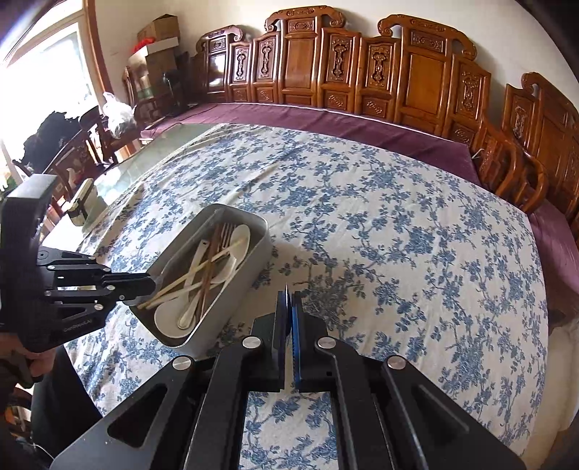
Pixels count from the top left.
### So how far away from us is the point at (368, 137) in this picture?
79.4 centimeters

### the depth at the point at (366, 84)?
88.3 centimeters

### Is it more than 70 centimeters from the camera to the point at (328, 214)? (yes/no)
no

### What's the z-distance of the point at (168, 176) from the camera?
51.1 centimeters

